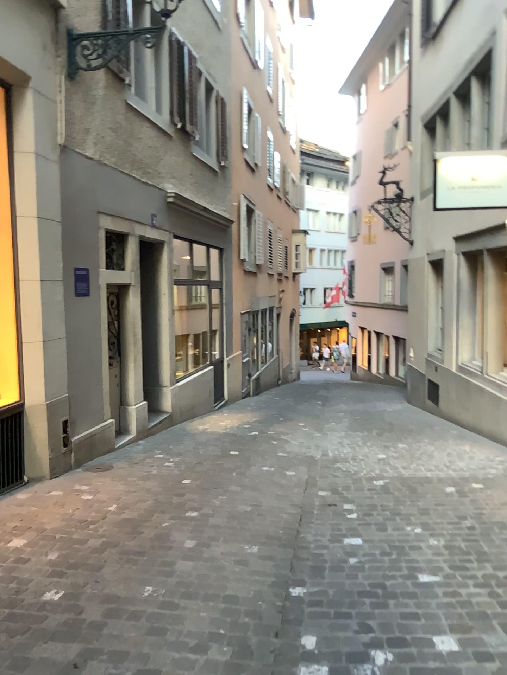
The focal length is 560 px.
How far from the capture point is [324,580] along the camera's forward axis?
299cm

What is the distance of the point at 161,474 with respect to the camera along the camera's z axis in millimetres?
4949

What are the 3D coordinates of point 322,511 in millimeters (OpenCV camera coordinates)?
(512, 1333, 4105)

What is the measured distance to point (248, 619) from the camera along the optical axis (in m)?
2.57

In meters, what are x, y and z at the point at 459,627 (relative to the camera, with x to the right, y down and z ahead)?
(0.93, 1.33, 2.50)

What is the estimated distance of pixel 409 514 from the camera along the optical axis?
13.1ft

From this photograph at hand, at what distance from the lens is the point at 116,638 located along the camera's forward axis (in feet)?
7.82

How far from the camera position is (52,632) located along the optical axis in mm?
2414

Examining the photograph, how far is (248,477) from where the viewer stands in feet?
16.4

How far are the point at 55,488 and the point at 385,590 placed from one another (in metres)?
2.79

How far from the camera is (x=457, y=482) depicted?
476 centimetres

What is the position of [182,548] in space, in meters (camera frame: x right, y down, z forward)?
(-0.42, 1.31, 3.34)

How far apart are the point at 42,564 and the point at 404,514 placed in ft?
7.96

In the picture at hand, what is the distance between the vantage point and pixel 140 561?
3.14 metres
